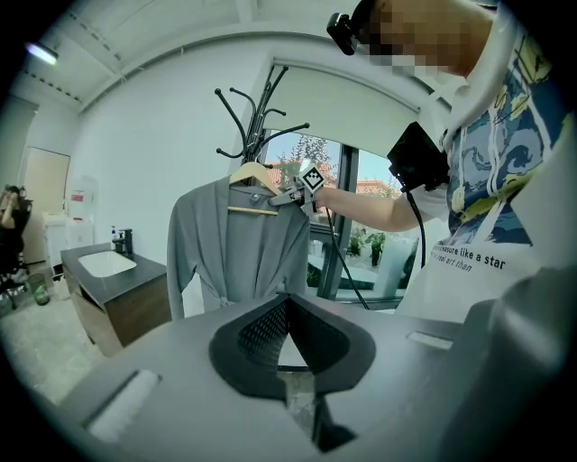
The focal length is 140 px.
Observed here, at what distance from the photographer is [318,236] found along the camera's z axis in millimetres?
940

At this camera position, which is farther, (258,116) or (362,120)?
(362,120)

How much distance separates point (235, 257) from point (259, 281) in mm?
113

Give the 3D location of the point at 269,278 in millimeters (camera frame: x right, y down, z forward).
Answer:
(-68, 169, 450)

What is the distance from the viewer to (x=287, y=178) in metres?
0.98

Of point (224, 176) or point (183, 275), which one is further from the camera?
point (224, 176)

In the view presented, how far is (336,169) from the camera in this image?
3.172ft

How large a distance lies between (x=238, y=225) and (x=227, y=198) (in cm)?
8.7

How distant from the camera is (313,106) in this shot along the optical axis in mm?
792

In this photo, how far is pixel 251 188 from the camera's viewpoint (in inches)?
16.40

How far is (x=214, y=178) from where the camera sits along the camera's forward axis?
68.3cm

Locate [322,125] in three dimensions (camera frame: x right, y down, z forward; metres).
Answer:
(0.235, -0.730, 0.809)

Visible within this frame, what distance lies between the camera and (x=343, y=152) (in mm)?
928

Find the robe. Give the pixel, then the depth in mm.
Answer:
(239, 254), 420 mm

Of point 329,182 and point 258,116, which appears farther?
point 329,182

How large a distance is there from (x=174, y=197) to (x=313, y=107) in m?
1.12

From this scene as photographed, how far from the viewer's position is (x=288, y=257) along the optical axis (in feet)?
1.54

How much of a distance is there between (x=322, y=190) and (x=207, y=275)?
0.45 meters
